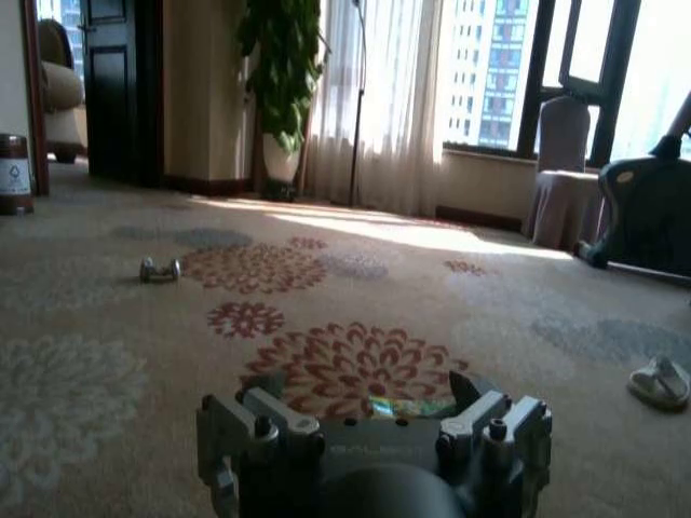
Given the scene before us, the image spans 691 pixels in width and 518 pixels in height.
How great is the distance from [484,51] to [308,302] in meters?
2.844

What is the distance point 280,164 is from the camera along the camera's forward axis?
2851mm

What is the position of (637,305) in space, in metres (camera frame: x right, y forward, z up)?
(1.242, 1.496, -0.142)

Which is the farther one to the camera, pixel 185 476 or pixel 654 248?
pixel 654 248

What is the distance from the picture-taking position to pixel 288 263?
1462mm

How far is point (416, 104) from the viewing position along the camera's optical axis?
3113mm

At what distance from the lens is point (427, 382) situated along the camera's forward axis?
2.568ft

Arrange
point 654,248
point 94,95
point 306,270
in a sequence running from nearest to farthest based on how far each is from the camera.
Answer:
point 306,270 → point 654,248 → point 94,95

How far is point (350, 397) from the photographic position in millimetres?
703

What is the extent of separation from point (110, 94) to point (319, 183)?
182.3 cm

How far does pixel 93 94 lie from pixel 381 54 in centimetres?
248.0

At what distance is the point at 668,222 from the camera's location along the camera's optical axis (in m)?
2.065

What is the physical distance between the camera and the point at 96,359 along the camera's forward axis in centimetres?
71.4

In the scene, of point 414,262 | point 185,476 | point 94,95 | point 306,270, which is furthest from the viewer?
point 94,95

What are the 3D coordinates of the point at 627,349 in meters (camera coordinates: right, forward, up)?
(0.865, 1.078, -0.203)

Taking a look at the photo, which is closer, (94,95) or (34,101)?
(34,101)

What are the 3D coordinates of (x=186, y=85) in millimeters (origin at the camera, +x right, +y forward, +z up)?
(-1280, 2751, 1041)

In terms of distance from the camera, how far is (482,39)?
310.4 centimetres

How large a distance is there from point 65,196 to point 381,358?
2258 mm

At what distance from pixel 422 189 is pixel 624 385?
8.095 ft

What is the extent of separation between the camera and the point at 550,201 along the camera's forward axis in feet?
8.303

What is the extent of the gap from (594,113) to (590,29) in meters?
0.505

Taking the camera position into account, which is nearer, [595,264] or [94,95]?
[595,264]
